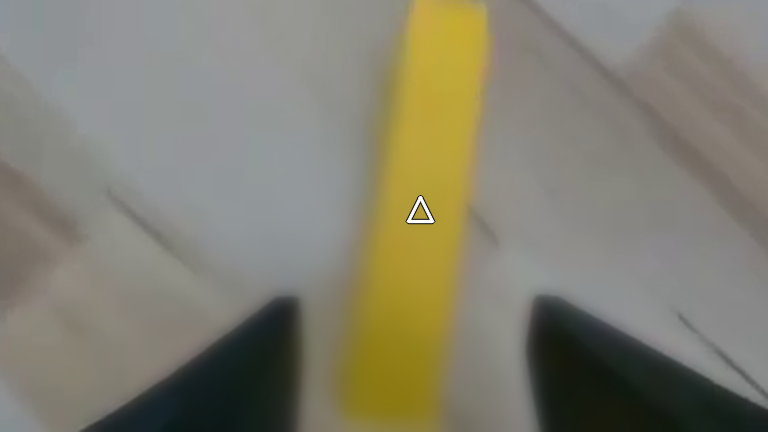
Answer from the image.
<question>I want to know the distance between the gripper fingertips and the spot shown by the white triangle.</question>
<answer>Looks like 0.019 metres.</answer>
